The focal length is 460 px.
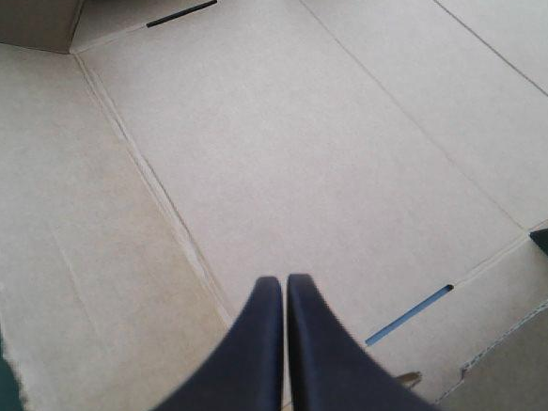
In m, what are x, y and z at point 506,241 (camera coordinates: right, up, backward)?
(0.138, -0.021, -0.278)

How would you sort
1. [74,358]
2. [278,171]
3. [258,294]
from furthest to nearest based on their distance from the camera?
[278,171] → [74,358] → [258,294]

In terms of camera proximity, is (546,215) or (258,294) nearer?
(258,294)

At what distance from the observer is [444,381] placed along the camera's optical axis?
0.785ft

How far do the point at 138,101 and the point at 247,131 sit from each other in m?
0.080

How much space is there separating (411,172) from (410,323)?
0.321 feet

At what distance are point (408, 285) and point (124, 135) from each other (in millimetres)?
201

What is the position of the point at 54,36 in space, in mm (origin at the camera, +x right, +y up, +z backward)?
(-157, 121, -333)

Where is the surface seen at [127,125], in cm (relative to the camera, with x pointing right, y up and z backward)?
(-9.8, 5.3, -31.1)

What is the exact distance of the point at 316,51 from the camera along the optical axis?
0.351 metres

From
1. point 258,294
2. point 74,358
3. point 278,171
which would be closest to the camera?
point 258,294

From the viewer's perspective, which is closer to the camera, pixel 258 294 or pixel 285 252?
pixel 258 294

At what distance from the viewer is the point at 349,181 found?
295 millimetres

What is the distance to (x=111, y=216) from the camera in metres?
0.277

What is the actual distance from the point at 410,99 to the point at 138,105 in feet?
0.627

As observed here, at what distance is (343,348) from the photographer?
0.083 m

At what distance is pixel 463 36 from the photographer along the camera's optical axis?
1.192 feet

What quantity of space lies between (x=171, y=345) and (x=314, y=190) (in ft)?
0.401

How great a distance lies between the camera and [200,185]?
29.0 cm

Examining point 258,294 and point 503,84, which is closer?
point 258,294

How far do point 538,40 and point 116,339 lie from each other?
1.218ft

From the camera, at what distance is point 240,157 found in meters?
0.301

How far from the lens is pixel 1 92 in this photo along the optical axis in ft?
1.053
